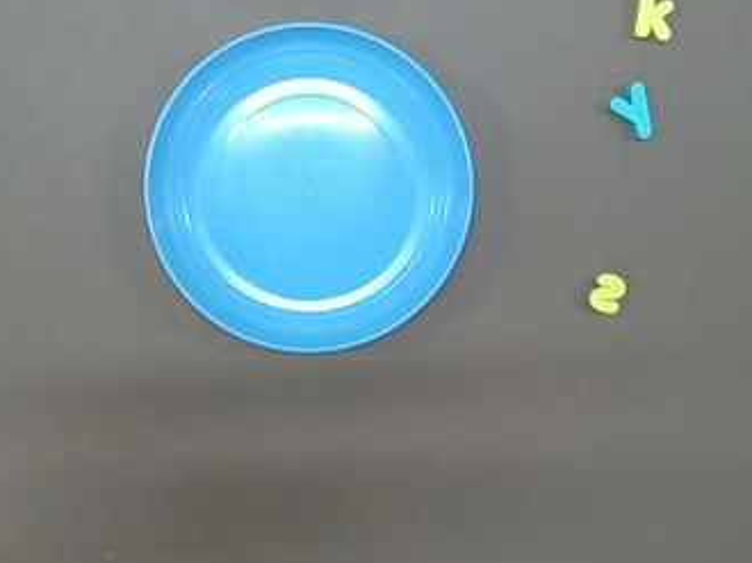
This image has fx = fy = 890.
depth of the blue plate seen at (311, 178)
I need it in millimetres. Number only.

547

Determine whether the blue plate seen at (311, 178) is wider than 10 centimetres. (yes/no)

yes

